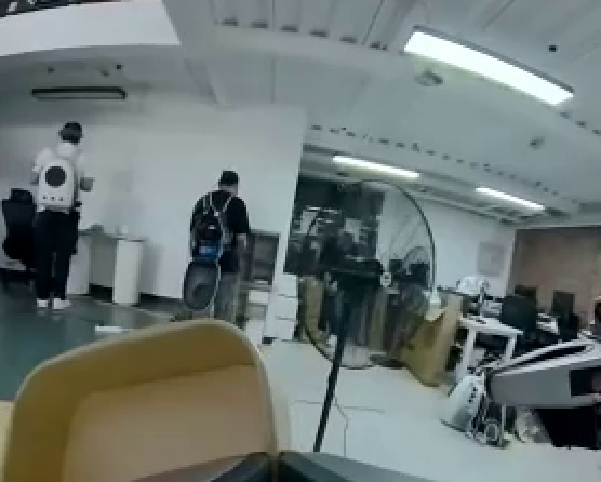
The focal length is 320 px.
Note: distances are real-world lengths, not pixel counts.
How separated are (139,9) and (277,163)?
7.010 feet

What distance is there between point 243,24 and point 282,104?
4.518 ft

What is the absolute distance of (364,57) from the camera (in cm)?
267.1

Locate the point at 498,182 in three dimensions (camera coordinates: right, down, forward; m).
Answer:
(3.049, -0.970, 4.796)

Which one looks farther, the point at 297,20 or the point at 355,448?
the point at 297,20

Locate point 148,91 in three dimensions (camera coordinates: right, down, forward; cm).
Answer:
(-177.4, -185.5, 361.1)

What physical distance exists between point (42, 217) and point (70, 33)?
169.3 cm

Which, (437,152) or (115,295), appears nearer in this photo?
(115,295)

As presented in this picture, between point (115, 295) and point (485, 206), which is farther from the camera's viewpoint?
point (485, 206)

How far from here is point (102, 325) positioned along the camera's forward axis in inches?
90.67

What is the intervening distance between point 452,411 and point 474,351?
1.640 meters

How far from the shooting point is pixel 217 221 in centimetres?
285.8

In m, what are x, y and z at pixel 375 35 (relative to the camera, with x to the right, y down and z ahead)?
(0.615, -1.664, 2.497)

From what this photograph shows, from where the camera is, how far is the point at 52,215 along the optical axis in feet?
8.014

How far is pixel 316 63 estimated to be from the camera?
2776mm

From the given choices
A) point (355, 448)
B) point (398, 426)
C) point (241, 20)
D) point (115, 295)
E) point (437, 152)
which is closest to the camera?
point (355, 448)

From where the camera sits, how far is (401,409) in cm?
244.7

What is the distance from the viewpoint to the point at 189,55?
263.4 centimetres

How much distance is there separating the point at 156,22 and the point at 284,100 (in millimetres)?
1741

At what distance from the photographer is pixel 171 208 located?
364.3cm

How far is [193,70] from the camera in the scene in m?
3.275

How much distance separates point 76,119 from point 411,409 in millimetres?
4822

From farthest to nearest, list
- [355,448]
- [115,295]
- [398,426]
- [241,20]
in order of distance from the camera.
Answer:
[115,295] → [241,20] → [398,426] → [355,448]
